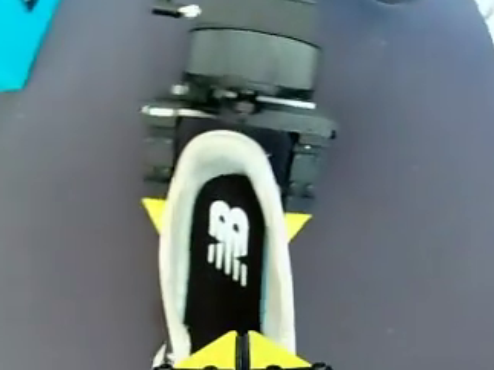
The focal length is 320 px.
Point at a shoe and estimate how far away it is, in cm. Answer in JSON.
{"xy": [225, 266], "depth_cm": 23.2}
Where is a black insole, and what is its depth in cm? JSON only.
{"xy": [228, 223], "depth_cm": 23.8}
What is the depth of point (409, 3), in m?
0.344
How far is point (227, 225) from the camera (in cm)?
23.8
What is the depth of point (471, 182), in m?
0.302
